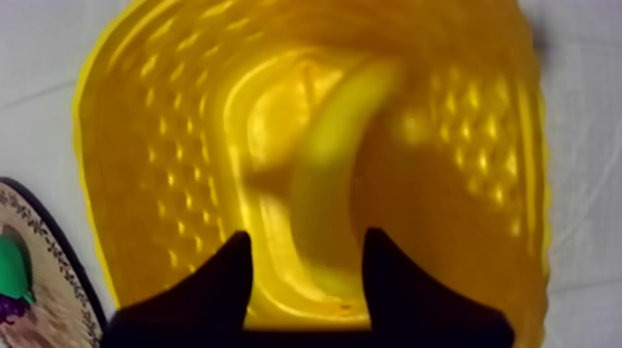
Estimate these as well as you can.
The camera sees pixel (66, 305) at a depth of 27.7 cm.
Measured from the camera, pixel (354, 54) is 19.3 cm away.
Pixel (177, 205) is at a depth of 18.4 cm.
